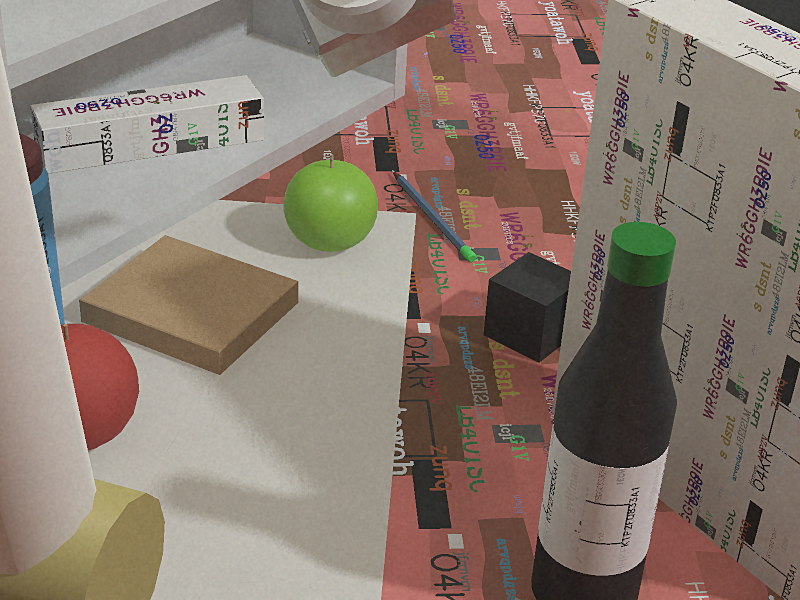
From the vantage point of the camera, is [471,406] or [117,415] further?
[471,406]

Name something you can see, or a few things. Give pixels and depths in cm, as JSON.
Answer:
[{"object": "pencil", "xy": [435, 218], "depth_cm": 109.7}]

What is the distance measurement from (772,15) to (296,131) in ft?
7.213

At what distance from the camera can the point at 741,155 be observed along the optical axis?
0.710 meters

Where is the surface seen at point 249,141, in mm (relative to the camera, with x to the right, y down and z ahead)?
(-124, -131, 1162)

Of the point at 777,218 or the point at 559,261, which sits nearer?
the point at 777,218

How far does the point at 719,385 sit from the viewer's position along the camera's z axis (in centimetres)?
77.6

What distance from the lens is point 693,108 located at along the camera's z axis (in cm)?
72.7

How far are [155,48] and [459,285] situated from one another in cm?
39.5

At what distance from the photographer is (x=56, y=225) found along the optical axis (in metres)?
1.044

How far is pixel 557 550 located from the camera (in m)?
0.744

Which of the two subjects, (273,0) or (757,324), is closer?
(757,324)

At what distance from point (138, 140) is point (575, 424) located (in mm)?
551

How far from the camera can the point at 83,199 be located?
1.077 m

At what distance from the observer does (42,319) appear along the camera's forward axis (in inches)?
18.18

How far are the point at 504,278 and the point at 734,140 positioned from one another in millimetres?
274

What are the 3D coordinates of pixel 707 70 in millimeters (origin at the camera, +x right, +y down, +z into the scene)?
(155, -116, 711)

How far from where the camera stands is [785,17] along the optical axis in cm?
311.5
